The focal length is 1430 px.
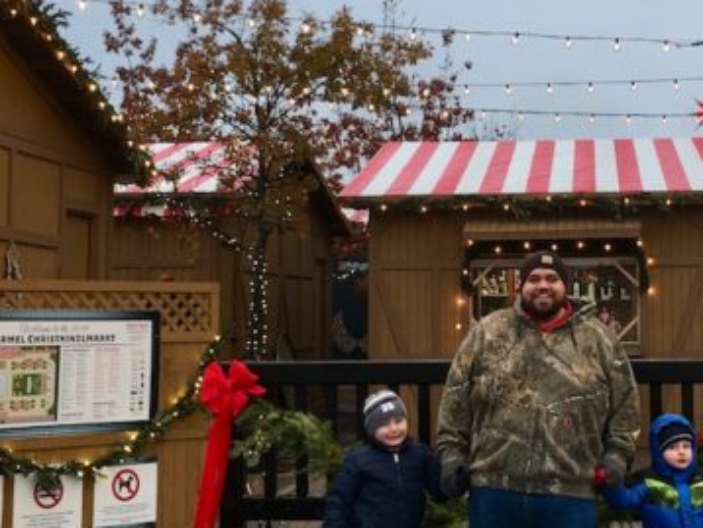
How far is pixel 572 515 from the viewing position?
5.52 meters

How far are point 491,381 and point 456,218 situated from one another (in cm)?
993

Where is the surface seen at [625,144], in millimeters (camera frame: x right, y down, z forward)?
(3334, -1450, 17172)

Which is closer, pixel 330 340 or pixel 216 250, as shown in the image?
pixel 216 250

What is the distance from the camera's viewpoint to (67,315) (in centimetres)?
934

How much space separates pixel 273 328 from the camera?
20761 millimetres

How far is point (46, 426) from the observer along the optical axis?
930cm

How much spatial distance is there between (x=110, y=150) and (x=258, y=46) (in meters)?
6.97

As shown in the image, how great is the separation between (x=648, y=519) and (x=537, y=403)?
2.14 feet

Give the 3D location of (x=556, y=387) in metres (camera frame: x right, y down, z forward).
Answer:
(0.80, 0.48, 5.55)

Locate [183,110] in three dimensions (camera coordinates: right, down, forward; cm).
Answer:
(-239, -220, 2064)

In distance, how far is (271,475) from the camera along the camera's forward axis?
668 centimetres

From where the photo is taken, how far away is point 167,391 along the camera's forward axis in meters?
9.82

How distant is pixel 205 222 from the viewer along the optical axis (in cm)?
1936

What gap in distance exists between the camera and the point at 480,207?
1521 centimetres

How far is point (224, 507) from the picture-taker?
21.8ft

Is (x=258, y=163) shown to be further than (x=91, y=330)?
Yes

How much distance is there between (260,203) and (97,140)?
16.5 ft

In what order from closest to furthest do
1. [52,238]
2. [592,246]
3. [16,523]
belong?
1. [16,523]
2. [52,238]
3. [592,246]

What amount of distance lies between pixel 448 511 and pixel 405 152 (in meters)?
11.1

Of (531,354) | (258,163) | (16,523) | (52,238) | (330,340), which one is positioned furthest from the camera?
(330,340)

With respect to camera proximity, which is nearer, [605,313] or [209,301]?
[209,301]

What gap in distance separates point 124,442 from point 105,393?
1.14ft
